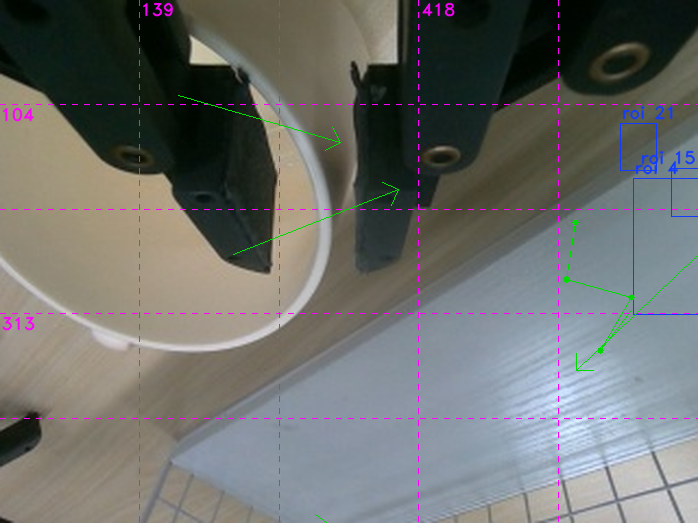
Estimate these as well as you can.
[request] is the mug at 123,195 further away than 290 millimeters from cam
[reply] No.
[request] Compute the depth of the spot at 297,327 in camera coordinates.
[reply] 241 millimeters.
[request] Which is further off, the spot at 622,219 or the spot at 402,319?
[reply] The spot at 402,319.
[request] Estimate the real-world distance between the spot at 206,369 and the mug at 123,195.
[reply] 148 millimeters.
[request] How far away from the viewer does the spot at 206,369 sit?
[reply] 271 millimeters.
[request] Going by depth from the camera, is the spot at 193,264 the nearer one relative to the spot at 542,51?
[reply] No.
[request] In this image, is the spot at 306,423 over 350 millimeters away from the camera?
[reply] No.
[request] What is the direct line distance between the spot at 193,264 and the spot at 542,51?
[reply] 114 millimeters.
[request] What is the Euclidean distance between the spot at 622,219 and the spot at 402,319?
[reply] 95 millimeters.
